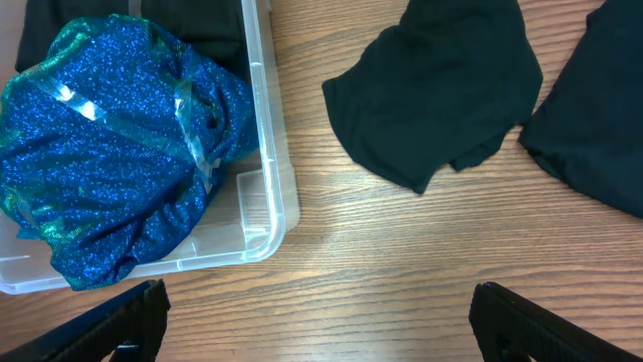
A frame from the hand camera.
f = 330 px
[request] How much do the fingers need to go left or right to get in line with the container at <251, 215>?
[reply] left 0.081 meters
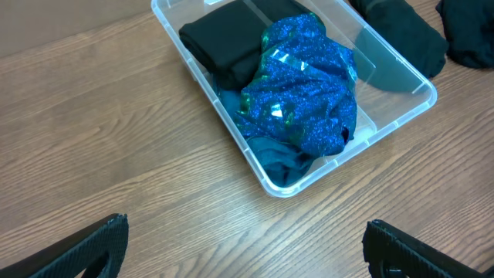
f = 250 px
[request] How much do the fingers need to go left or right to get in line with the container at <395, 93>?
[reply] right 0.231 meters
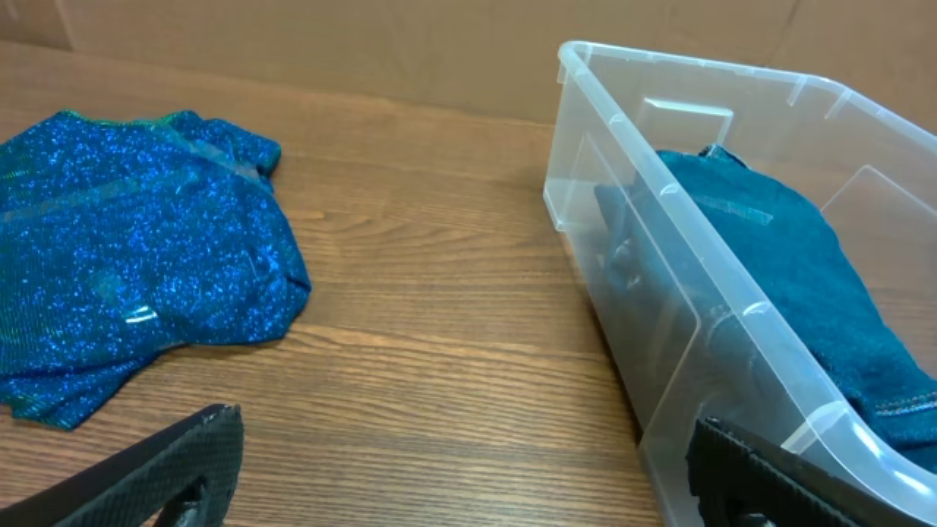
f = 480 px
[request] How much do the fingers need to go left or right to get in line with the container at <652, 101>?
[reply] right 0.165 meters
